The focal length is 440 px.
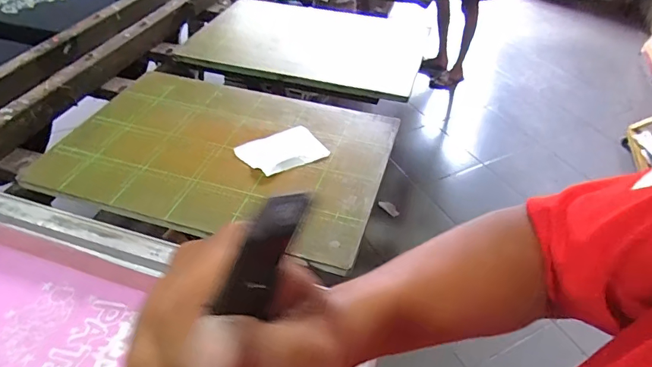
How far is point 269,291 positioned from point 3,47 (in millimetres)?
1299

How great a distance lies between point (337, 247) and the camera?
667mm

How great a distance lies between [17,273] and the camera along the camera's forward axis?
61.1cm

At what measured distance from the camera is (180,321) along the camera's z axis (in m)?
0.126

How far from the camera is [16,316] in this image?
56.3cm

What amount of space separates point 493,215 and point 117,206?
598 millimetres

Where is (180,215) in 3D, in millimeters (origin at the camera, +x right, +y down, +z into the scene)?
(-230, 51, 697)

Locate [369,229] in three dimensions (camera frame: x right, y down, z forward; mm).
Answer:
(192, 203, 1969)

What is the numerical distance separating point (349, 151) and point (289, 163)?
12.3cm

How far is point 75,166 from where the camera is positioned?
777mm

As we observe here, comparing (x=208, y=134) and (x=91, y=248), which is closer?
(x=91, y=248)

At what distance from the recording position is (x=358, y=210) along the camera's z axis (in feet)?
2.380

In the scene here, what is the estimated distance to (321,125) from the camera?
886 mm

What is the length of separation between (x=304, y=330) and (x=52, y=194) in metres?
0.737

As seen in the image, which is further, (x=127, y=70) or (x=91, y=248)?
(x=127, y=70)

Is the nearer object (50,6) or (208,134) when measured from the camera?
(208,134)

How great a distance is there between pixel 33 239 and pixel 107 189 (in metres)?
0.135

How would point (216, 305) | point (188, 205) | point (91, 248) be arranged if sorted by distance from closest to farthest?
point (216, 305)
point (91, 248)
point (188, 205)

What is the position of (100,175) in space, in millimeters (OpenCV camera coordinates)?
(-390, -13, 763)

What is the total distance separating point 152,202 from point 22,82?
507mm

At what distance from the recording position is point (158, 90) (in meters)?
0.973

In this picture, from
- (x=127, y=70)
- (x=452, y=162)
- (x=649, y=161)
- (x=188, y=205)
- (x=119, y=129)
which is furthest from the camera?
(x=452, y=162)

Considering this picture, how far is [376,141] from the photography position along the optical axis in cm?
87.7
